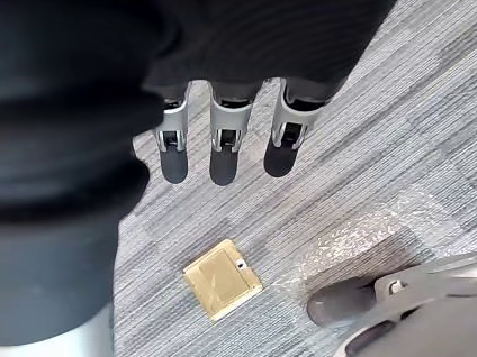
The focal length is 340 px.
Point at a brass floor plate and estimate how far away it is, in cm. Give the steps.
Location: (223, 282)
Edges: (204, 254), (239, 305)
Apparent size = sqrt((239 - 204)^2 + (305 - 254)^2) = 62 px
Real size ≈ 11.0 cm
Distance = focal length * real size / apparent size = 340 * 11.0 / 62 = 60.3 cm
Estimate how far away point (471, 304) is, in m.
0.141
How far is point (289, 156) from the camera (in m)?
0.165
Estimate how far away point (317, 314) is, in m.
0.561
